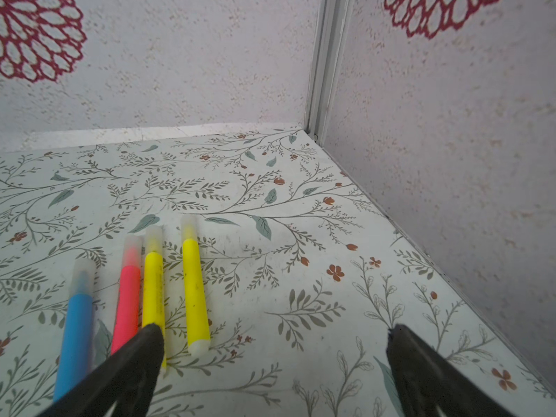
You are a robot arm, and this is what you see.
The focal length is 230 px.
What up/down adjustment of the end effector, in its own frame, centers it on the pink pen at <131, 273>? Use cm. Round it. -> 5 cm down.
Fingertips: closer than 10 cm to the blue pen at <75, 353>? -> No.
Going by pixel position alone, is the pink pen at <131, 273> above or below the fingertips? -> Above.
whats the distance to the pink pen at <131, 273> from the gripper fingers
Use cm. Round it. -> Around 16 cm.
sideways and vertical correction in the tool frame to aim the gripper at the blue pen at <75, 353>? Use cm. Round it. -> 13 cm left and 7 cm down.
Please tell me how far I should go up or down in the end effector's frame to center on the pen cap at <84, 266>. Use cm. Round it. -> 5 cm down.
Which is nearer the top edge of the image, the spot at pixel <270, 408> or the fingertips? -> The fingertips.
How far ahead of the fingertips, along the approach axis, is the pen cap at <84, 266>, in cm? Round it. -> Around 10 cm.
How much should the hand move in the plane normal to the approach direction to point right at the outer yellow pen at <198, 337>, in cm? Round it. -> 5 cm left and 6 cm down.
